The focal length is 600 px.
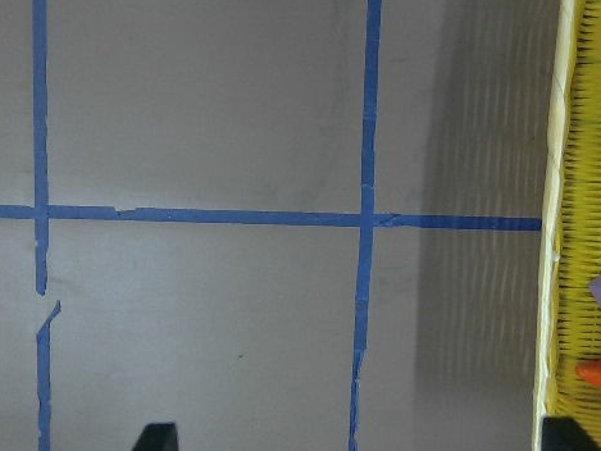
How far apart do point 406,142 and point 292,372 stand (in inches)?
7.77

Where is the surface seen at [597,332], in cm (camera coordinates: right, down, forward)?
(22.6, 8.1, 44.8)

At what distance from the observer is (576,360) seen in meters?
0.45

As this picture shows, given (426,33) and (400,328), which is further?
(400,328)

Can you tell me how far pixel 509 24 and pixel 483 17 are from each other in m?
0.02

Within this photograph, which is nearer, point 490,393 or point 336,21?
point 336,21

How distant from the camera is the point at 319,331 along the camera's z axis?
18.18 inches

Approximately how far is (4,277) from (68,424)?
12.6 centimetres

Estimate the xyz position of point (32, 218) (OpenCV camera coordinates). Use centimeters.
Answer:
(-20.2, -0.5, 45.1)

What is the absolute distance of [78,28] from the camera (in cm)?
43.3

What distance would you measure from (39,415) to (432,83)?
15.62 inches

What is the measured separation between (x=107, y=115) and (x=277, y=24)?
0.14 m

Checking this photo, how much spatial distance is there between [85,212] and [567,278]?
0.37 metres

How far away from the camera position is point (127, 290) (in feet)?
1.50

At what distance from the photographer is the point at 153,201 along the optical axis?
44.9 cm

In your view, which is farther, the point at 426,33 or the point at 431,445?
the point at 431,445

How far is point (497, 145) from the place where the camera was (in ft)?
1.46

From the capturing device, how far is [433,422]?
47.1cm

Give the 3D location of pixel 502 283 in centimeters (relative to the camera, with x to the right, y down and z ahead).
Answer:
(15.6, 4.5, 45.7)

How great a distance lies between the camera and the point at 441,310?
460 millimetres

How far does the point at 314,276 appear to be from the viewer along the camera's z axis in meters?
0.46
